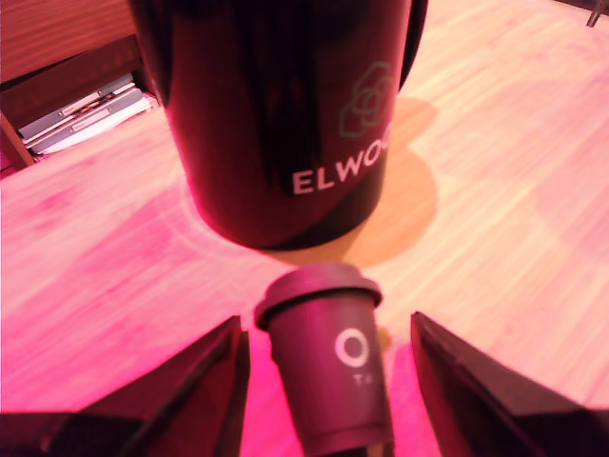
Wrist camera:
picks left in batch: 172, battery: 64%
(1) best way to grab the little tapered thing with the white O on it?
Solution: Gently by the sides, below the rim.
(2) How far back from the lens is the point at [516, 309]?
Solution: 140 millimeters
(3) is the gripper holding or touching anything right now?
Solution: It doesn't look like it's holding anything, as the fingers are open with gaps on both sides.
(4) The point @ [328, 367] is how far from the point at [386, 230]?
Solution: 77 millimeters
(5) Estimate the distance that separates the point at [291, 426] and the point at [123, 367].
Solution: 55 millimeters
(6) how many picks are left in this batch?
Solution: There are 172 picks left in the batch.
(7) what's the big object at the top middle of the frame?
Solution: It's a dark, shiny container, probably a mug, with pale lettering on its side.
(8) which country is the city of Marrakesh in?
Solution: Marrakesh is in Morocco.
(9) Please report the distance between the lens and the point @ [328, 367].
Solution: 98 millimeters
